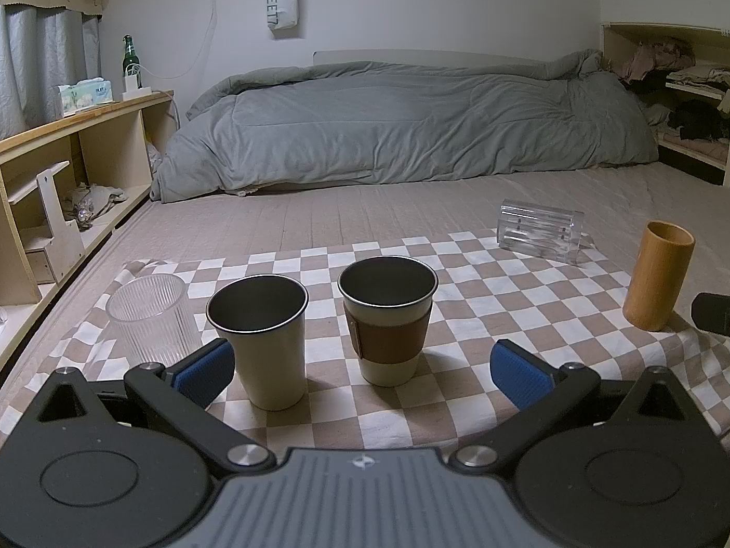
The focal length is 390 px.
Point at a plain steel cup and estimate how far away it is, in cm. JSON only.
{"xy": [262, 340], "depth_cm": 27.2}
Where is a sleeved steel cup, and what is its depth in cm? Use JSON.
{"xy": [389, 320], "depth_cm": 29.9}
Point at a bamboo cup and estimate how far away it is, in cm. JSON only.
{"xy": [657, 275], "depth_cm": 34.3}
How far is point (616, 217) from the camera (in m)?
0.846
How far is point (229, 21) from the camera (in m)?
1.208
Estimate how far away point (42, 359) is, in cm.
40.2
